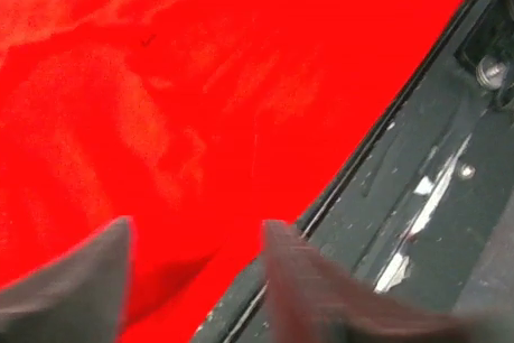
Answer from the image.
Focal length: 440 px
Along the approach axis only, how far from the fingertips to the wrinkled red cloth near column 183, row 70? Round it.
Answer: Approximately 17 cm.
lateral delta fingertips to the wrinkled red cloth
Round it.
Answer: From here, 2 cm left.
